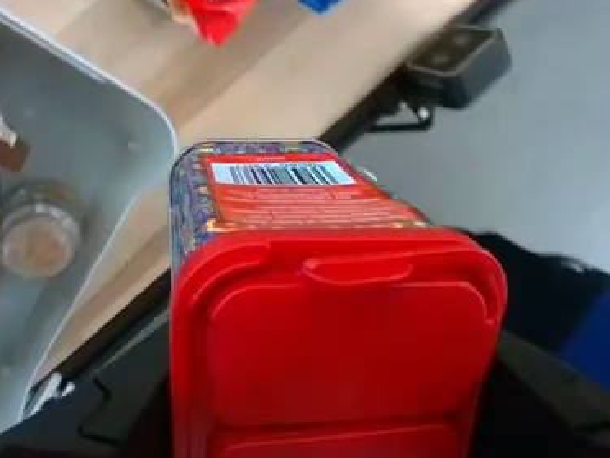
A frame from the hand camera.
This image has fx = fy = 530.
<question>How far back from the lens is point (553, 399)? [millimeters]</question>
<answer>69mm</answer>
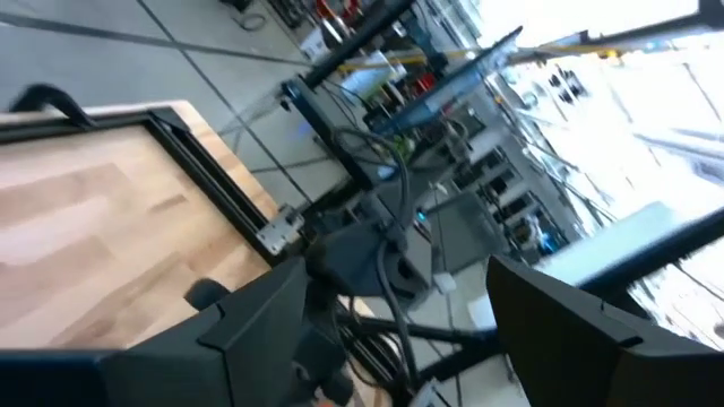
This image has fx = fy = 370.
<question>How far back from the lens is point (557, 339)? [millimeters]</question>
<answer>74mm</answer>
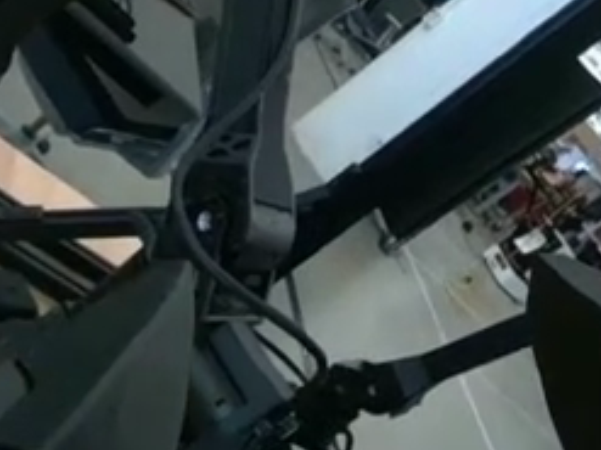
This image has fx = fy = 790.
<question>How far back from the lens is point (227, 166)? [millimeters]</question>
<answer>451mm</answer>
